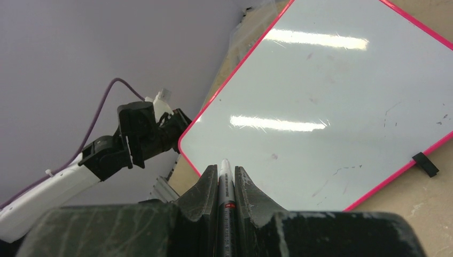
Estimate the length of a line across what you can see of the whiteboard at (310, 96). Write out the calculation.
Physical size: about 29.6 cm
Edge pixels: (252, 49), (403, 171)
Size in pixels = sqrt((403 - 252)^2 + (171 - 49)^2) = 194 px
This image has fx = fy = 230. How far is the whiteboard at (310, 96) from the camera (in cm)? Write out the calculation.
Depth = focal length * physical size / size in pixels = 230 * 29.6 / 194 = 35.1 cm
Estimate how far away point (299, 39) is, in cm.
36.9
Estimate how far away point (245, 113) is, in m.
0.42
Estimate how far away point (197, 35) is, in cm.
85.3
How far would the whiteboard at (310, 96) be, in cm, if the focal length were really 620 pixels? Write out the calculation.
Depth = focal length * physical size / size in pixels = 620 * 29.6 / 194 = 94.6 cm
